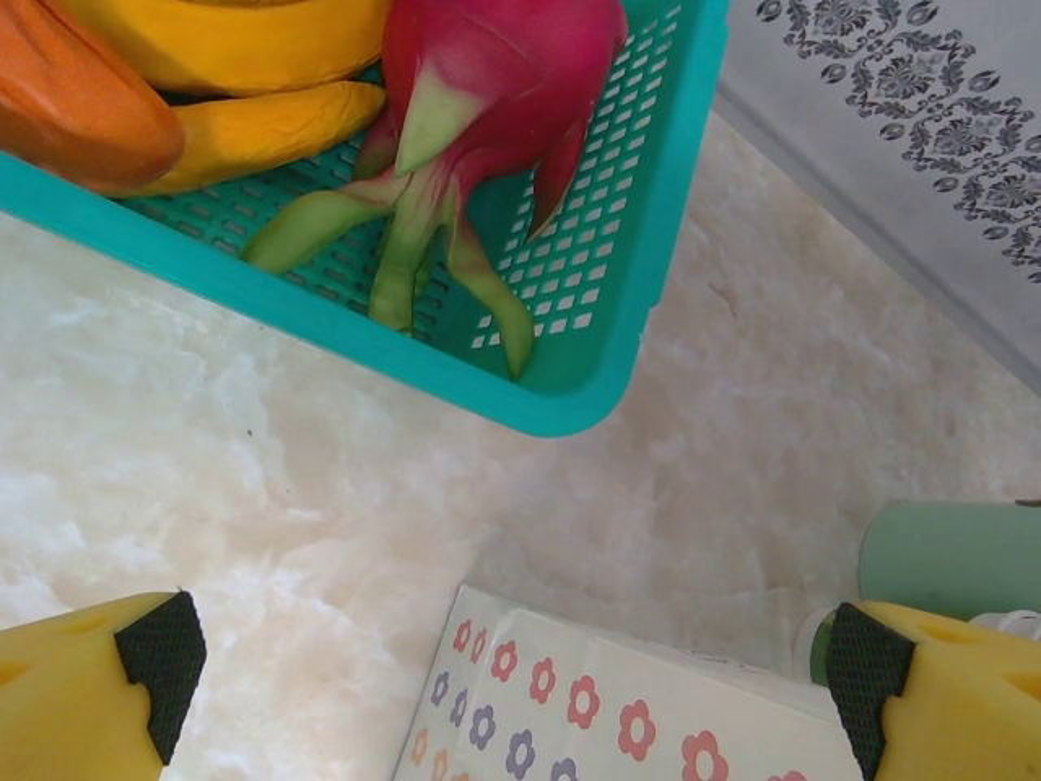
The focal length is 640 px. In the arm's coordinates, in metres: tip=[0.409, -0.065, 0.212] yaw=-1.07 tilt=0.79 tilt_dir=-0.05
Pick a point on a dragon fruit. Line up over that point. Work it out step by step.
Dragon fruit: at (496, 82)
Where the gripper would land: (293, 557)
Gap right in the picture ~ 0.043 m
Gap up in the picture ~ 0.172 m
Picture right, in the arm's axes = (cos(yaw), sin(yaw)) = (cos(-1.07), sin(-1.07)) = (0.480, -0.877)
Picture up, in the arm's axes = (-sin(yaw), cos(yaw)) = (0.877, 0.480)
Move = gap right * picture right + gap up * picture up = 0.043 * (0.480, -0.877) + 0.172 * (0.877, 0.480) = (0.171, 0.045) m
New position = tip + move = (0.409, -0.065) + (0.171, 0.045) = (0.580, -0.020) m
Distance to move = sqrt(0.171**2 + 0.045**2) = 0.177 m
Lined up before the move (within 0.02 m)? 0.177 >= 0.02, so no
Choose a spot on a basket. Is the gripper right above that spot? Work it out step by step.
Basket: at (591, 275)
Where the gripper would land: (293, 557)
Gap right in the picture ~ 0.089 m
Gap up in the picture ~ 0.109 m
Picture right, in the arm's axes = (cos(yaw), sin(yaw)) = (cos(-1.07), sin(-1.07)) = (0.480, -0.877)
Picture up, in the arm's axes = (-sin(yaw), cos(yaw)) = (0.877, 0.480)
Move = gap right * picture right + gap up * picture up = 0.089 * (0.480, -0.877) + 0.109 * (0.877, 0.480) = (0.138, -0.026) m
New position = tip + move = (0.409, -0.065) + (0.138, -0.026) = (0.547, -0.091) m
Distance to move = sqrt(0.138**2 + (-0.026)**2) = 0.140 m
Lined up (within 0.02 m)? 0.140 >= 0.02, so no
